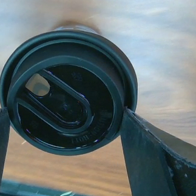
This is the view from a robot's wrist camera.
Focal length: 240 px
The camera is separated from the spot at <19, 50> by 5in.
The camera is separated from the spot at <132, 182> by 5in.
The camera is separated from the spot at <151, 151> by 4in.
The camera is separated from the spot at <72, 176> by 13in.
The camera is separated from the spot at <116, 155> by 12in.
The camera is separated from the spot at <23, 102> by 5in.
